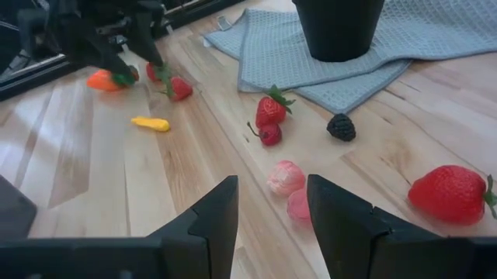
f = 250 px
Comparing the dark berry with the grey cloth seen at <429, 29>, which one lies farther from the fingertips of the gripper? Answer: The grey cloth
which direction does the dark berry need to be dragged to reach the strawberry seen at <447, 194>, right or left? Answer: Right
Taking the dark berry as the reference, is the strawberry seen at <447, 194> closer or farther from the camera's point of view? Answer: Closer
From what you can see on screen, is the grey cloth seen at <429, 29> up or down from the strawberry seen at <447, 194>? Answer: Up
